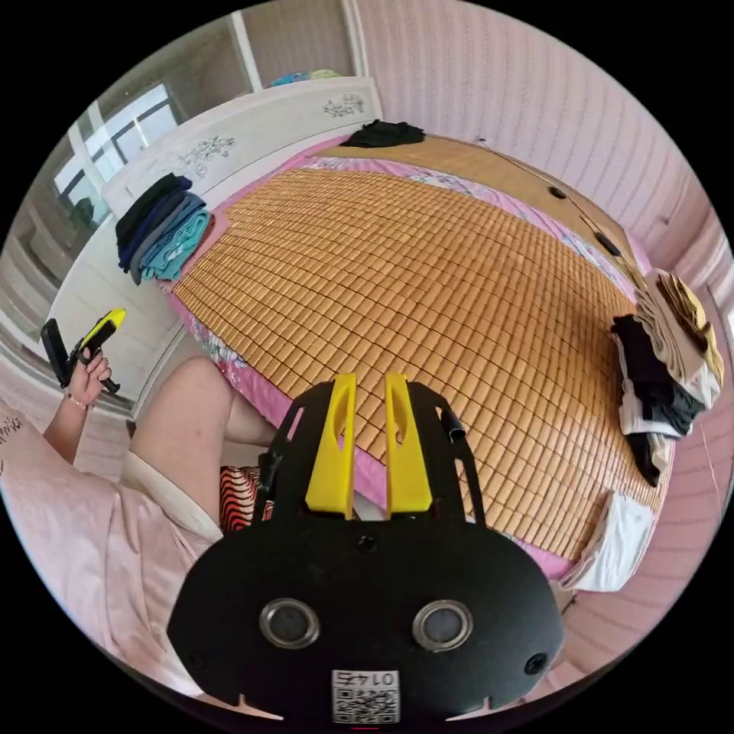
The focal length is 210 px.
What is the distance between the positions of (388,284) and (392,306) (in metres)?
0.060

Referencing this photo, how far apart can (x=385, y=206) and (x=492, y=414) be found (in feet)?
2.088

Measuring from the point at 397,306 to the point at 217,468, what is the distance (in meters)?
0.478

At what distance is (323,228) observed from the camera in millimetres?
518

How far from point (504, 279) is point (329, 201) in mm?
594

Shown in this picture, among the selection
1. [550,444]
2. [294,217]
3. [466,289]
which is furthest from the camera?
[294,217]

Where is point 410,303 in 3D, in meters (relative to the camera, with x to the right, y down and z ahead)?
(0.080, -0.139, 0.403)

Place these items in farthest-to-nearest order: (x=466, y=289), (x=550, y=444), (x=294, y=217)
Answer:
1. (x=294, y=217)
2. (x=466, y=289)
3. (x=550, y=444)

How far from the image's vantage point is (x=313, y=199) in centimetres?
59.5

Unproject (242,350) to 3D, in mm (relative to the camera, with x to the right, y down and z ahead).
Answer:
(-266, -50, 405)

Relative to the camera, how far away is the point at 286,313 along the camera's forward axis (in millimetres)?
423

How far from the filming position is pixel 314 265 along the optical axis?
46.5 cm

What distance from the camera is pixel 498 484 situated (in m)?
0.281

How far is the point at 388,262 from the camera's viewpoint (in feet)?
1.470

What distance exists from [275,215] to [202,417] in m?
0.682

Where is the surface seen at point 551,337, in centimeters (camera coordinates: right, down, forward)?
(38.5, -7.8, 35.3)

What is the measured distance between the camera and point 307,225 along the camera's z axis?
535 mm

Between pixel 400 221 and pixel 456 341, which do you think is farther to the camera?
pixel 400 221

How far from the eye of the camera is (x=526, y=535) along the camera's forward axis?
242 millimetres

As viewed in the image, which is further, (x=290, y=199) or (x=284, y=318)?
(x=290, y=199)

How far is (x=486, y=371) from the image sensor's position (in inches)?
13.54

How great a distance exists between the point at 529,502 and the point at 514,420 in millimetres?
146

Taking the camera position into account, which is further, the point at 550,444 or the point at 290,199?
the point at 290,199
